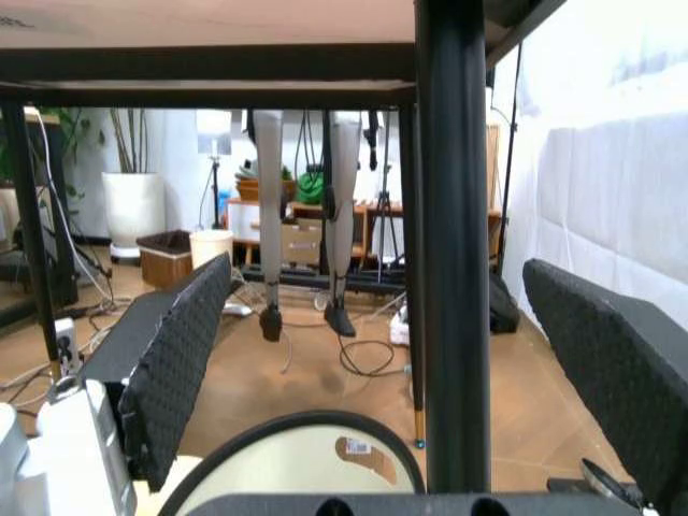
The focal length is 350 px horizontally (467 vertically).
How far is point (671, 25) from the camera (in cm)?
87.5
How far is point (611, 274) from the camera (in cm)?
109.3
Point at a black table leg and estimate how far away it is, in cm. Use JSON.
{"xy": [449, 31], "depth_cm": 22.1}
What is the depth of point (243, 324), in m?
1.760
